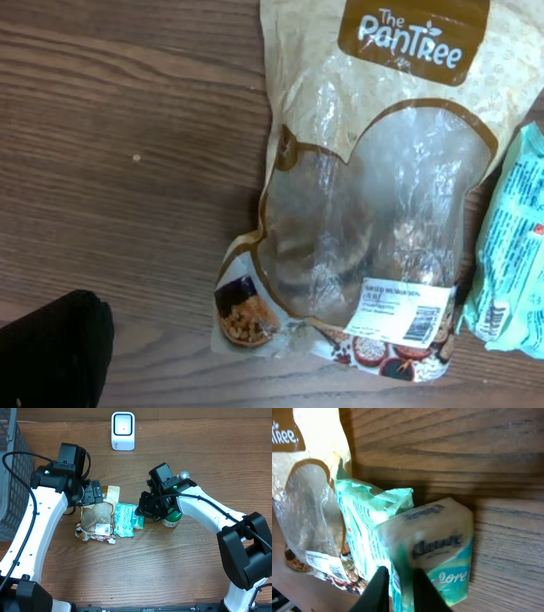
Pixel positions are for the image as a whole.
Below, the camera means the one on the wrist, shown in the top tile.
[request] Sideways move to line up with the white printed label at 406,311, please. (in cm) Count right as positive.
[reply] +4.3
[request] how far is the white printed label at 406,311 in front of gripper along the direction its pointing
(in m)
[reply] 0.102
